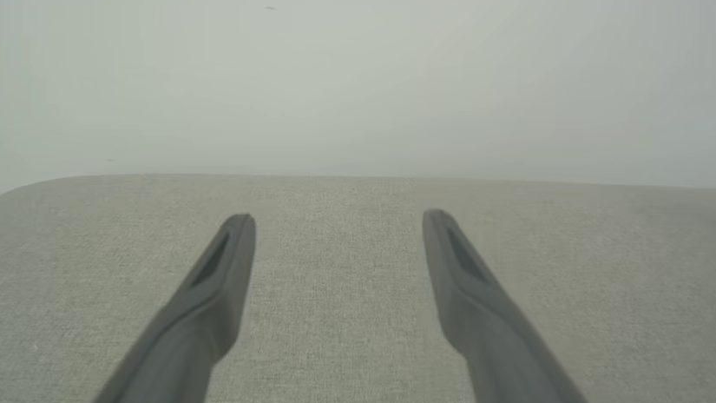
**Range to pixel (170,138) (centimetres)? Return JSON.**
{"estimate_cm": 65.7}

**Is pixel (376,394) less than 20 centimetres from the camera? Return JSON.**
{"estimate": false}

**Looking at this photo, what's the depth of pixel (64,334) (centimetres)? Return JSON.**
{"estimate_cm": 27.0}

**the camera and pixel (92,229) more than 20 centimetres apart? Return JSON.**
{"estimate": true}

**How far back from the lens is pixel (511,72) (centimetres)? Return JSON.**
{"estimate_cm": 60.1}

